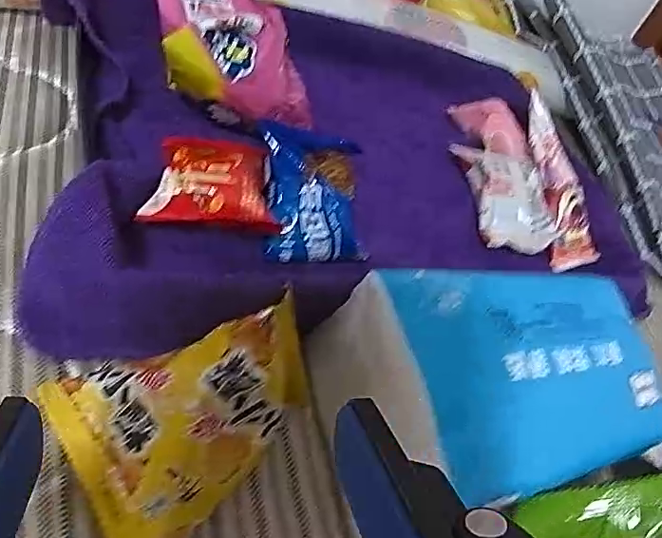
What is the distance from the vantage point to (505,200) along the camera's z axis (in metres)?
0.337

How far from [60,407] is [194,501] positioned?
0.182 feet

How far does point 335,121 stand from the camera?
0.334m

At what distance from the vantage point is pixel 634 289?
332 mm

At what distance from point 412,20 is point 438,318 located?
28.3 centimetres

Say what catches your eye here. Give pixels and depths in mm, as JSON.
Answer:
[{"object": "green bag", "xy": [611, 508], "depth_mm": 184}]

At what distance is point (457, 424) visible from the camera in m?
0.171

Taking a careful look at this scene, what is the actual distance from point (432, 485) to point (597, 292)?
0.198 metres

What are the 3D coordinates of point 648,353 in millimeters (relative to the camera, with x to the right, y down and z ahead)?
(156, 39, 251)

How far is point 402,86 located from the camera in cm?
39.0

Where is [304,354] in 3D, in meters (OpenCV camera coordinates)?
(-0.010, 0.034, 0.233)

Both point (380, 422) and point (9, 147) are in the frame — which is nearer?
point (380, 422)

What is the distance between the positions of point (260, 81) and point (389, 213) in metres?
0.097

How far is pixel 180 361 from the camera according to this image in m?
0.160

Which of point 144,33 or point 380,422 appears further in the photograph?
point 144,33

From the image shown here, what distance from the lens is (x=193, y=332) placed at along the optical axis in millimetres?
193

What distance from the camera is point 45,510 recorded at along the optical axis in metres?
0.152

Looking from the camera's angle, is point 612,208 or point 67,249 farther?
point 612,208
